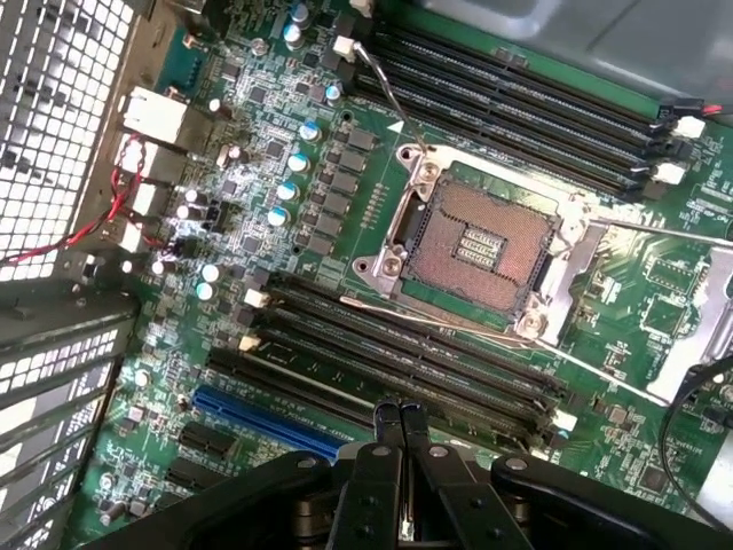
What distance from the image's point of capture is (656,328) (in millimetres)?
208

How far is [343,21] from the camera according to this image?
0.20 meters

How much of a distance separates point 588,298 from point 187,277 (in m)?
0.19

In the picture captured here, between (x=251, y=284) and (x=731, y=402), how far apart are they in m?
0.23

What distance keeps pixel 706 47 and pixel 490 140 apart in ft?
0.26

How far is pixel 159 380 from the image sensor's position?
0.23 metres

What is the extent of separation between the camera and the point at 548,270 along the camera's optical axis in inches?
8.11

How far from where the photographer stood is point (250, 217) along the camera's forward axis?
8.47 inches

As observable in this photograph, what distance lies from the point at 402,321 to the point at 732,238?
0.504 feet

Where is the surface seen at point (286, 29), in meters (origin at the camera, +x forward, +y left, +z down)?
(0.199, 0.035, -0.112)

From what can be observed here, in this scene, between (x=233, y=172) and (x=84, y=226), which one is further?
(x=233, y=172)

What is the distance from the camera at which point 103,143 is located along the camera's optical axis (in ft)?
0.60

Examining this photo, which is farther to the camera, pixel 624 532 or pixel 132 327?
pixel 132 327

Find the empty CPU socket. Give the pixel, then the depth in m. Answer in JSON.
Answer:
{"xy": [482, 245], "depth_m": 0.209}

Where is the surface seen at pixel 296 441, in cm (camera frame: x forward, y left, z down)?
(21.4, 3.3, 7.7)

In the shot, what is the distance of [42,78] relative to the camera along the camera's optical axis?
0.477ft

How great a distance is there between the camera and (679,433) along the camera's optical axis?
8.31 inches

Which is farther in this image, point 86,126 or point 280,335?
point 280,335
